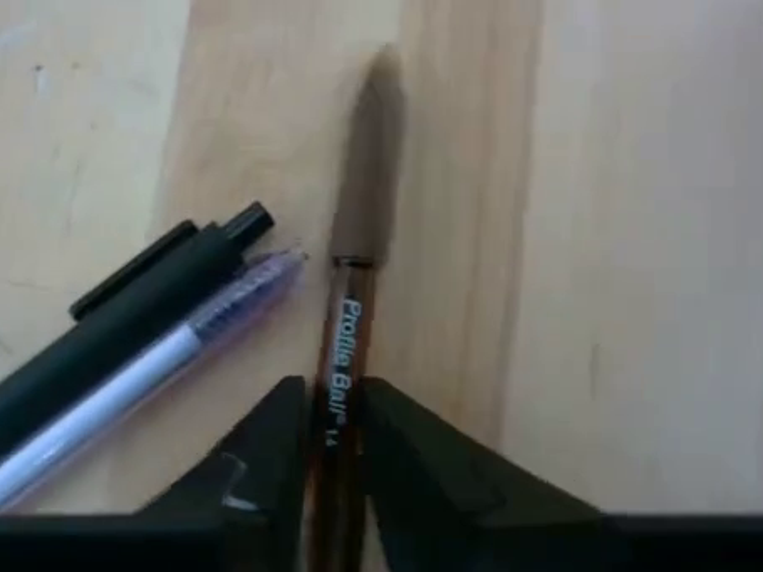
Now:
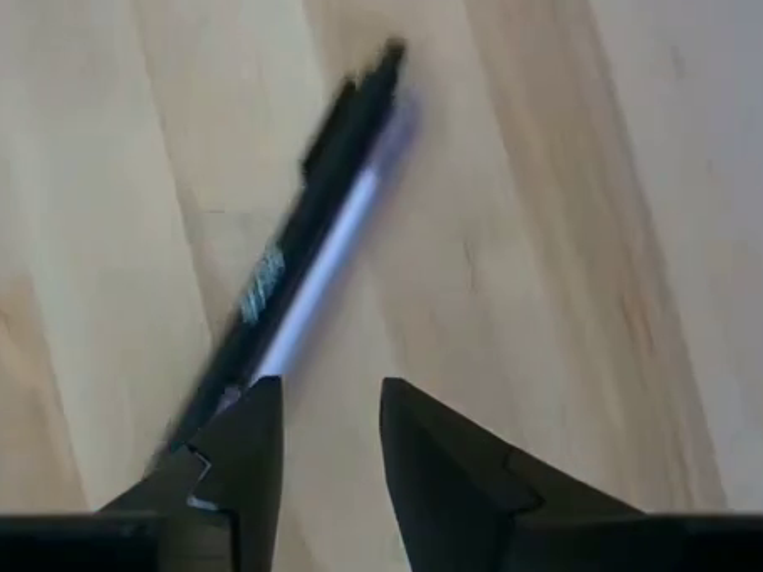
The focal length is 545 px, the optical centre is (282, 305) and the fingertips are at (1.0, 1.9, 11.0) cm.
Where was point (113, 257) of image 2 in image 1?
out of view
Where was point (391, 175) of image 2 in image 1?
[219, 338]
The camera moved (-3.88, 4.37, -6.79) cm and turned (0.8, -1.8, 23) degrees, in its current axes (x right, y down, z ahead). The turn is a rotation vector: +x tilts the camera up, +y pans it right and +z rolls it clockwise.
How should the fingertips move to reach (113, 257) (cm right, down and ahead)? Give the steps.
In image 1: out of view, so can't triangulate
Depth by eye ≈ 14.9 cm
Right of the camera = (x - centre x) × depth / focal length = (113 - 282) × 14.9 / 545 = -4.6 cm
Down from the camera = (y - centre y) × depth / focal length = (257 - 305) × 14.9 / 545 = -1.3 cm
Offset = (right, down, depth) - fingertips = (-4.6, -1.3, 14.9) - (1.0, 1.9, 11.0) = (-5.6, -3.2, 3.9) cm
Would closing now pinch that exact spot? no
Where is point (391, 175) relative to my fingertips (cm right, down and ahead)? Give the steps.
In image 1: (219, 338)
Lens distortion: small
Corrected for the turn = (219, 338) rotated by (-0.8, 1.8, -23) degrees = (255, 364)
Disparity in y = 364 - 175 = 189 px
Pixels from centre = 364 - 305 = 59 px
Depth = (focal length × move down - pixels from centre × move ahead) / disparity = (545 × 4.37 - 59 × (-6.79)) / 189 = (2381.65 - (-400.61)) / 189 = 2782.26 / 189 = 14.7 cm
Right of the camera = (x - centre x) × depth / focal length = (391 - 282) × 14.7 / 545 = 2.9 cm
Down from the camera = (y - centre y) × depth / focal length = (175 - 305) × 14.7 / 545 = -3.5 cm
Offset = (right, down, depth) - fingertips = (2.9, -3.5, 14.7) - (1.0, 1.9, 11.0) = (1.9, -5.4, 3.7) cm
Would closing now pinch that exact spot? no
